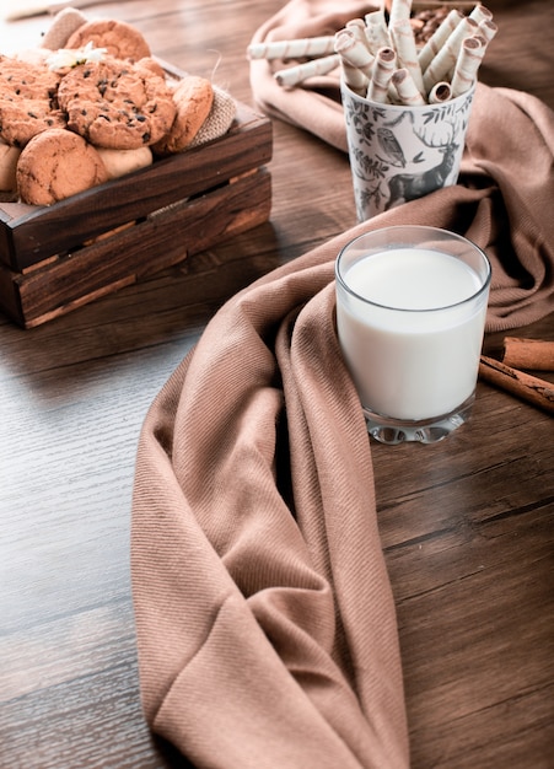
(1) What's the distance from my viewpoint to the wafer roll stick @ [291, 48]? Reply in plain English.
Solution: In camera coordinates, the wafer roll stick @ [291, 48] has a depth of 1174 mm.
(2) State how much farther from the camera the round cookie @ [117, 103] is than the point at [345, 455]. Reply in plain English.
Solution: The depth of the round cookie @ [117, 103] exceeds that of the point at [345, 455] by 157 mm.
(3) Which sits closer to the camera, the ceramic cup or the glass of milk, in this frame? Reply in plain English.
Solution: In the comparison between the ceramic cup and the glass of milk, the closer to the camera is the glass of milk.
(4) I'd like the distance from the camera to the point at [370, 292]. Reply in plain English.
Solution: Looking through the camera, the point at [370, 292] is about 850 mm away.
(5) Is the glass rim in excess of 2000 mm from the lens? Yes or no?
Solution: no
